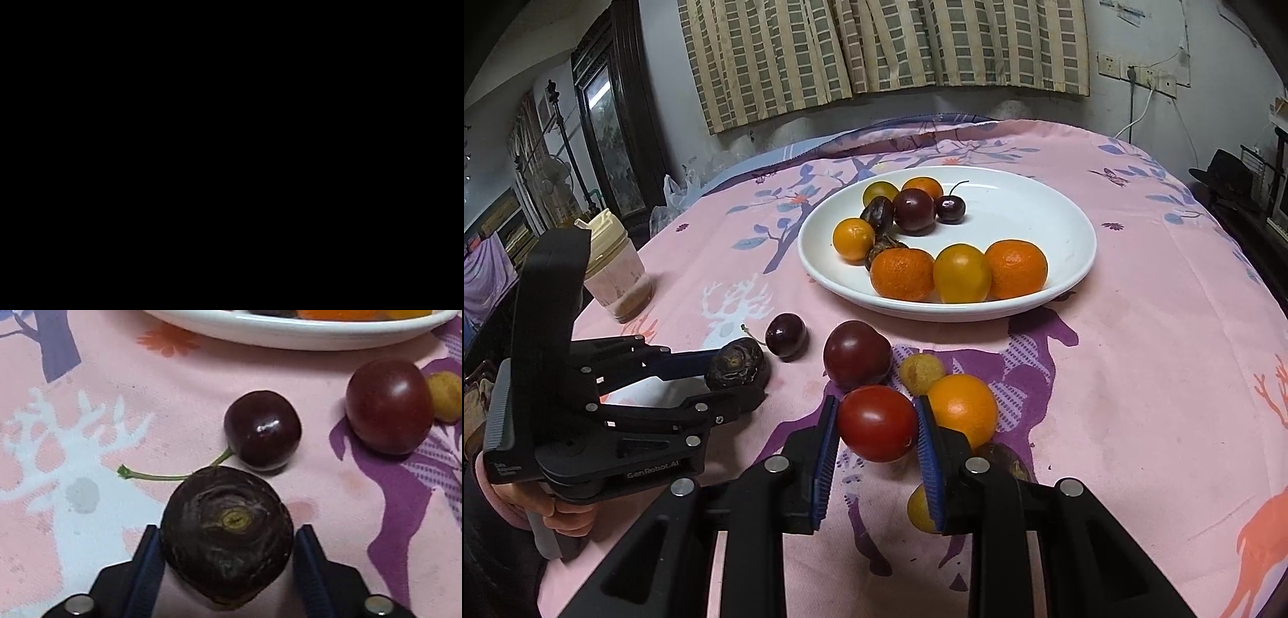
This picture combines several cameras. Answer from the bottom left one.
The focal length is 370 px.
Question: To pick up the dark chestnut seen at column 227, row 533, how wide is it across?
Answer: approximately 0.042 m

